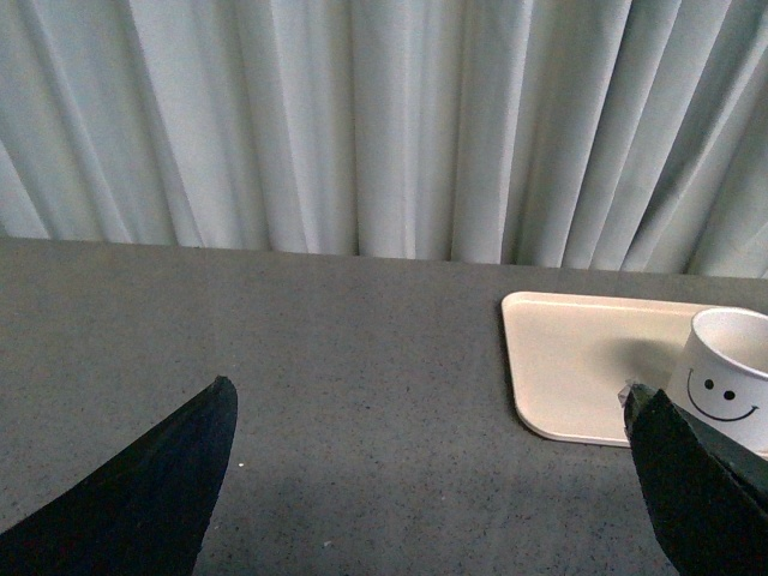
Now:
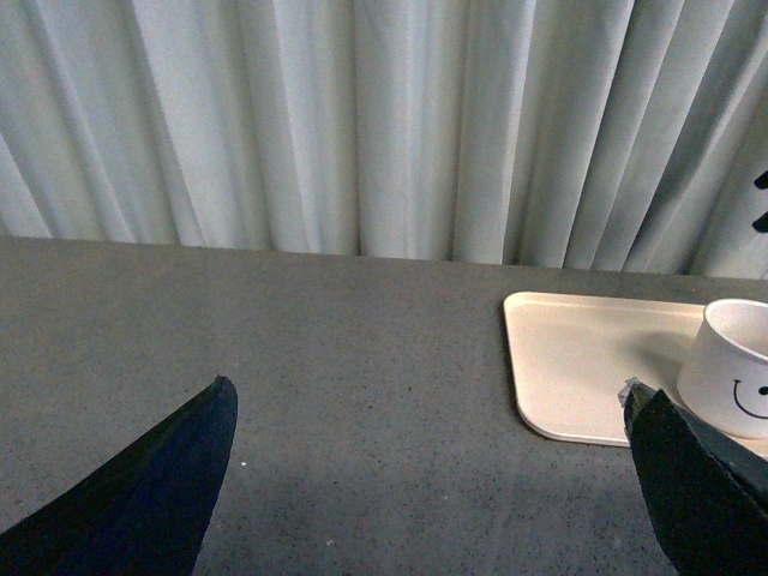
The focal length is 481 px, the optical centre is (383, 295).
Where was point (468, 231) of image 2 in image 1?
[466, 230]
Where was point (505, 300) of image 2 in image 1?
[503, 300]
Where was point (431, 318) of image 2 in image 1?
[429, 318]
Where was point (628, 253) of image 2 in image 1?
[626, 252]
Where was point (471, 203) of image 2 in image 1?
[469, 202]
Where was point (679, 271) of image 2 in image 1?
[678, 270]
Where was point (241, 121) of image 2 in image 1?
[239, 122]
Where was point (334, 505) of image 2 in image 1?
[331, 506]
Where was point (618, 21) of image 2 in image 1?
[615, 19]
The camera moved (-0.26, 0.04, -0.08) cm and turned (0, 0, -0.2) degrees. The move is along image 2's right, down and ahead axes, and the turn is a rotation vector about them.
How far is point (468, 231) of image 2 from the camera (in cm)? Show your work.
Same point in image 1: (466, 230)
Lens distortion: small
Corrected for the turn = (466, 230) rotated by (0, 0, 0.2) degrees = (466, 230)
Disparity in x = 466 − 468 = -2 px, too small to triangulate
Depth ≈ 65.4 cm
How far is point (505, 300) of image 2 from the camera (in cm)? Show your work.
Same point in image 1: (503, 300)
Lens distortion: small
Corrected for the turn = (503, 300) rotated by (0, 0, 0.2) degrees = (503, 300)
Disparity in x = 503 − 505 = -2 px, too small to triangulate
Depth ≈ 57.1 cm
